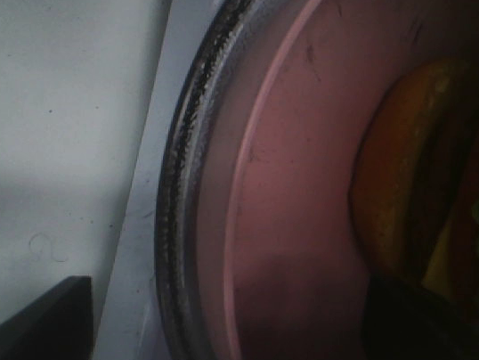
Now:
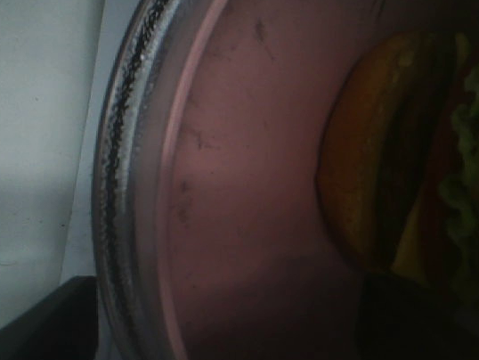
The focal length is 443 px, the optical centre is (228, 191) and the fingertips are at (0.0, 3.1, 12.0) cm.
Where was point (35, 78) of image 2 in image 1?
[96, 88]
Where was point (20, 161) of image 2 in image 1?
[79, 164]
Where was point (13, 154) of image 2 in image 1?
[73, 158]
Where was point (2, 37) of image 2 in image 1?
[69, 48]
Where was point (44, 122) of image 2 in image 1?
[103, 129]
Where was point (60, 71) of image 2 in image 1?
[119, 82]
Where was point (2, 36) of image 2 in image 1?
[69, 47]
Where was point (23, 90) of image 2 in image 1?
[86, 98]
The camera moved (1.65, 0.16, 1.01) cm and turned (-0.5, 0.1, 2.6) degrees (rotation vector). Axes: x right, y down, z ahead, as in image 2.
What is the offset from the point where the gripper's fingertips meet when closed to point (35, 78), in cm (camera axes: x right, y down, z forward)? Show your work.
Same point in image 1: (96, 88)
Lens distortion: small
Without the rotation = (96, 88) rotated by (0.5, -0.1, -2.6) degrees = (90, 90)
Shift in x = 90 - 35 = 55 px
Pixels from centre = 90 - 228 = -138 px
Depth = (focal length · move right - pixels from centre · move ahead) / shift = (443 · 1.65 - (-138) · 1.01) / 55 = (730.95 - (-139.38)) / 55 = 870.33 / 55 = 15.8 cm
Right of the camera = (x - centre x) · depth / focal length = (35 - 228) · 15.8 / 443 = -6.9 cm
Down from the camera = (y - centre y) · depth / focal length = (78 - 191) · 15.8 / 443 = -4.0 cm
From the fingertips = (right, down, depth) - fingertips = (-6.9, -4.0, 15.8) - (0.0, 3.1, 12.0) = (-6.9, -7.1, 3.8) cm
Between the fingers? no
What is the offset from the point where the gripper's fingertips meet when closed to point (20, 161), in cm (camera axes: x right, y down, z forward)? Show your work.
Same point in image 1: (79, 164)
Lens distortion: small
Without the rotation = (79, 164) rotated by (0.5, -0.1, -2.6) degrees = (77, 167)
Shift in x = 77 - 20 = 57 px
Pixels from centre = 77 - 228 = -151 px
Depth = (focal length · move right - pixels from centre · move ahead) / shift = (443 · 1.65 - (-151) · 1.01) / 57 = (730.95 - (-152.51)) / 57 = 883.46 / 57 = 15.5 cm
Right of the camera = (x - centre x) · depth / focal length = (20 - 228) · 15.5 / 443 = -7.3 cm
Down from the camera = (y - centre y) · depth / focal length = (161 - 191) · 15.5 / 443 = -1.0 cm
From the fingertips = (right, down, depth) - fingertips = (-7.3, -1.0, 15.5) - (0.0, 3.1, 12.0) = (-7.3, -4.1, 3.5) cm
Between the fingers? no
